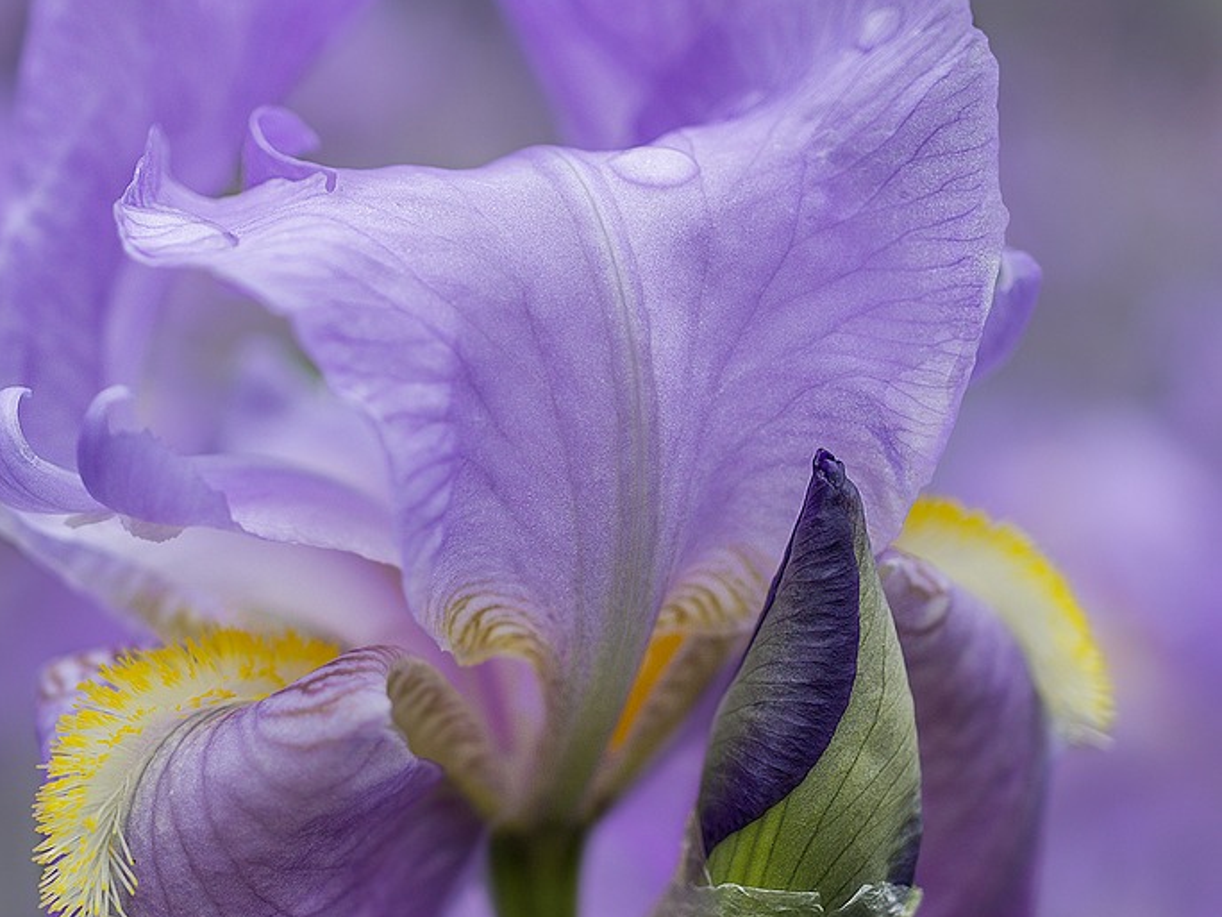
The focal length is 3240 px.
> Could a parallel gripper set to 0.07 m close around the upright standard petal at (649, 336)? Answer in JSON.
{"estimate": true}
> Work out how far the purple iris blossom at (410, 531) is from the camera's viewpoint. Measure in metres. Answer in JSON.
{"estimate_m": 0.208}
> If you measured the dark purple bud tip with a tape, what would you get along its longest side? Measure in metres. Answer in JSON.
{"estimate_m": 0.026}
